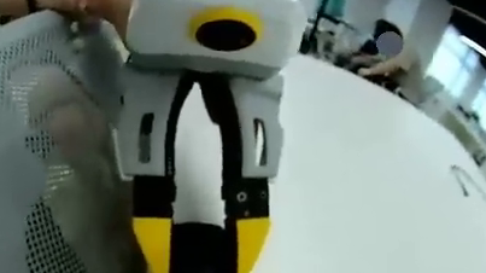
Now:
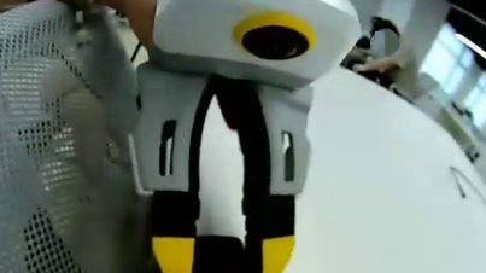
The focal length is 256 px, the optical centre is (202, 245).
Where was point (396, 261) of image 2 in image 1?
[390, 254]
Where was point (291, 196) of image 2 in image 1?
[264, 179]
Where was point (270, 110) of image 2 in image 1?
[242, 100]
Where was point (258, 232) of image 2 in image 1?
[233, 214]
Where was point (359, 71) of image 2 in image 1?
[364, 75]
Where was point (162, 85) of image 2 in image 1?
[141, 82]
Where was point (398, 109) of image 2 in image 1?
[401, 111]
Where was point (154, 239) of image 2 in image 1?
[135, 220]
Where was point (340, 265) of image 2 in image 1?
[329, 255]
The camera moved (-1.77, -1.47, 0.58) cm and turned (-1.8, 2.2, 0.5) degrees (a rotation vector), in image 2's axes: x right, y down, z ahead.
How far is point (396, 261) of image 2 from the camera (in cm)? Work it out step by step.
Same point in image 1: (390, 254)
Lens distortion: too large to triangulate
Depth by eye ~ 20.2 cm
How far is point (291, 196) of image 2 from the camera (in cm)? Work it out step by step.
Same point in image 1: (264, 179)
Lens distortion: small
Without the rotation = (264, 179) rotated by (1.8, -2.2, -0.5) degrees = (254, 170)
Shift in x = 254 - 291 = -37 px
Pixels from centre = 254 - 202 = 52 px
Depth = (focal length * move right - pixels from centre * move ahead) / shift = (256 * (-1.77) - 52 * 0.58) / (-37) = (-453.12 - 30.16) / (-37) = -483.28 / (-37) = 13.1 cm
